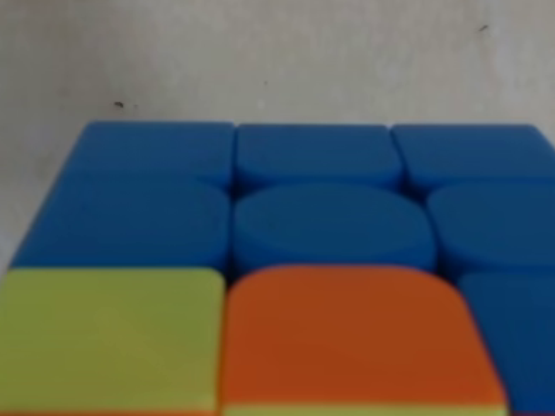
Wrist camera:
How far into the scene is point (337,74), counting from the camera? ~7.4 in
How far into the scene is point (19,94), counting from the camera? ~7.4 in
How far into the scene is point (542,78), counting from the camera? ~7.5 in
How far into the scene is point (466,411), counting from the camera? ~2.4 in
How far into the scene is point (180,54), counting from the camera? ~7.3 in
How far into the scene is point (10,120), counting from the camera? ~7.4 in
